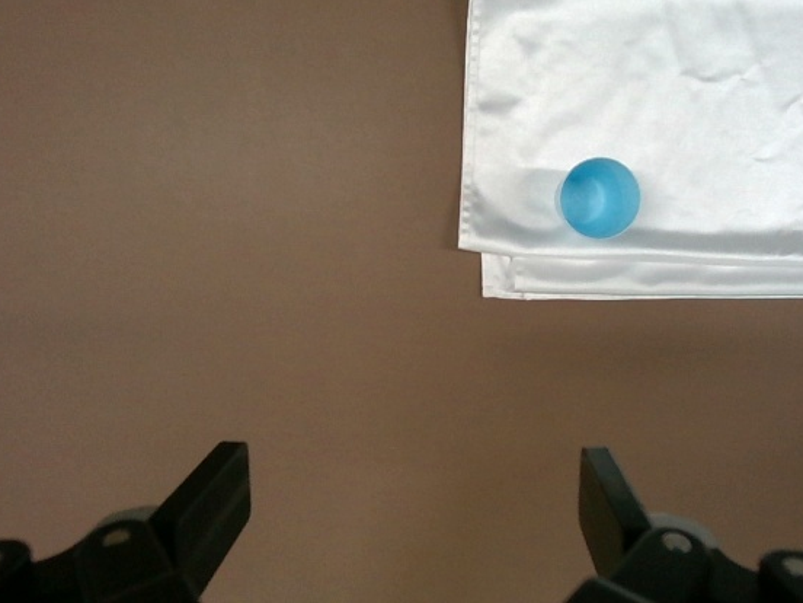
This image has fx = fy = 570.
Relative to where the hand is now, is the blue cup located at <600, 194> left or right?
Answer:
From what I can see, right.
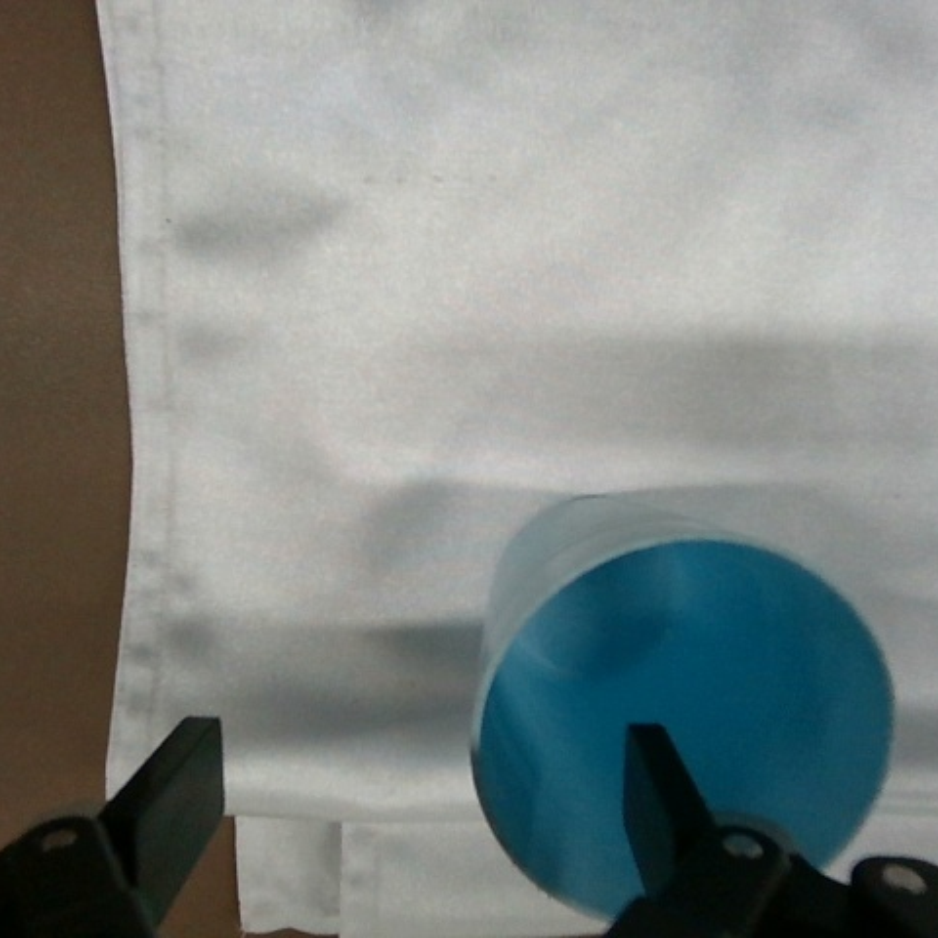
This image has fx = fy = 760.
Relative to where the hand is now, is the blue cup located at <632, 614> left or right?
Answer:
From what I can see, right.
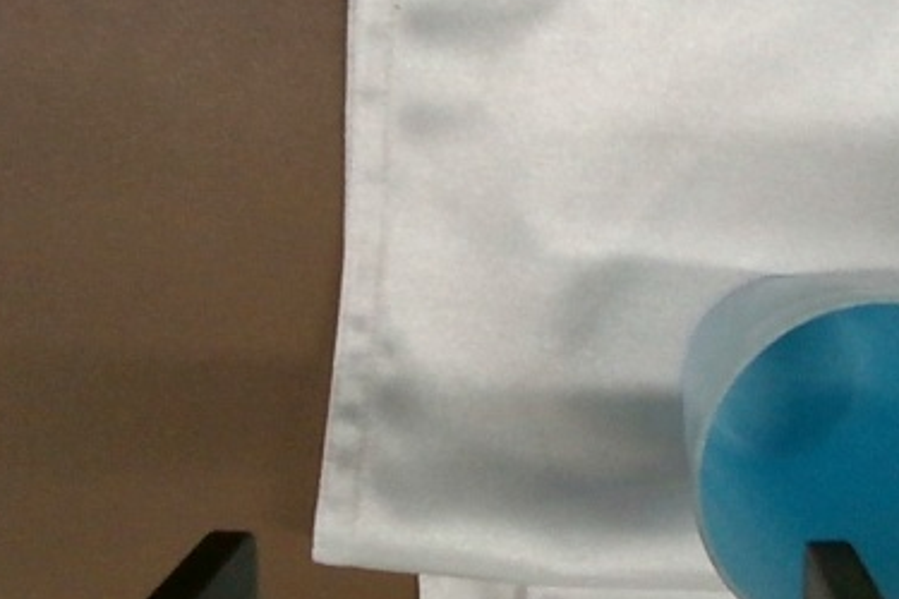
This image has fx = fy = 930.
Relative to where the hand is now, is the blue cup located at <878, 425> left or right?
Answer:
From what I can see, right.
